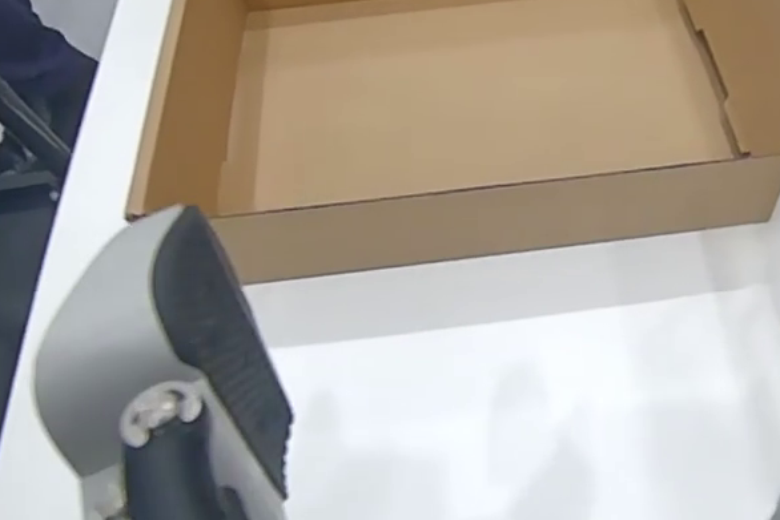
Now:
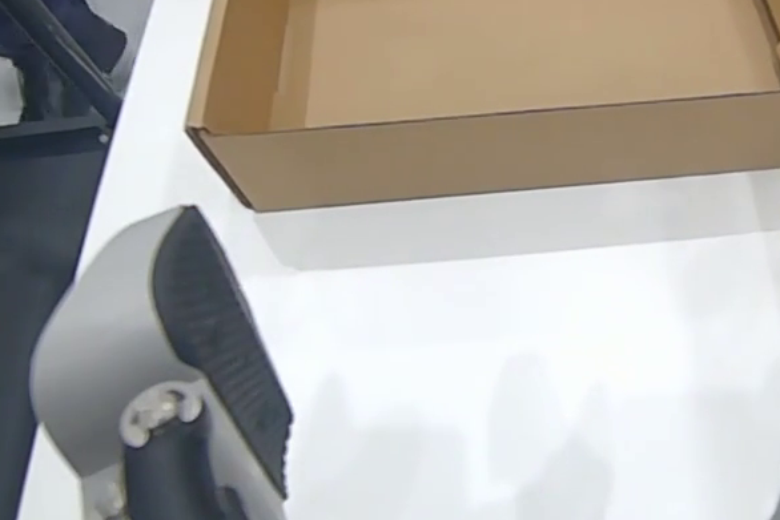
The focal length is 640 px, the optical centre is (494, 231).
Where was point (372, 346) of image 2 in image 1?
[327, 425]
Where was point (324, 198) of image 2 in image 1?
[275, 272]
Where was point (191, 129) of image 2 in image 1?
[131, 216]
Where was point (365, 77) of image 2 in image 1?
[317, 143]
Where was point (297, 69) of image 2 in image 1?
[248, 136]
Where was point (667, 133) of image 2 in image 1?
[616, 201]
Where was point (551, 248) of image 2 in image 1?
[506, 316]
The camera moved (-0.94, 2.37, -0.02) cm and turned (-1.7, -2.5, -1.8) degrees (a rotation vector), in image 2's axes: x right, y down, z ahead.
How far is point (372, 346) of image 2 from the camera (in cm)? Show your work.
In image 1: (327, 425)
Lens distortion: small
Without the rotation = (327, 425) rotated by (1.7, 2.5, 1.8) degrees = (352, 398)
Shift in y = 398 - 346 = 52 px
Pixels from centre = 398 - 231 = 167 px
Depth = (focal length × move down - pixels from centre × move ahead) / shift = (640 × 2.37 - 167 × (-0.02)) / 52 = (1516.8 - (-3.34)) / 52 = 1520.14 / 52 = 29.2 cm
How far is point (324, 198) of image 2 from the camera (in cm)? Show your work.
In image 1: (275, 272)
Lens distortion: small
Without the rotation = (275, 272) rotated by (1.7, 2.5, 1.8) degrees = (305, 246)
Shift in y = 246 - 198 = 48 px
Pixels from centre = 246 - 231 = 15 px
Depth = (focal length × move down - pixels from centre × move ahead) / shift = (640 × 2.37 - 15 × (-0.02)) / 48 = (1516.8 - (-0.3)) / 48 = 1517.1 / 48 = 31.6 cm
